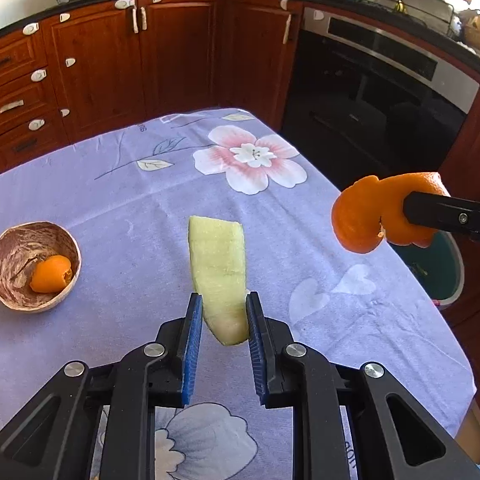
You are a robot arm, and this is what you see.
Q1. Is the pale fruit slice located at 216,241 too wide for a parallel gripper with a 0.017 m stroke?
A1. yes

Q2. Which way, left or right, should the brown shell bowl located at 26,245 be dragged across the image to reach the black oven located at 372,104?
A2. right

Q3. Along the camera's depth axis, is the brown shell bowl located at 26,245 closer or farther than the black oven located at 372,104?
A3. closer

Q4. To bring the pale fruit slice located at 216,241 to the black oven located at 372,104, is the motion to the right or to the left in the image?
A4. right

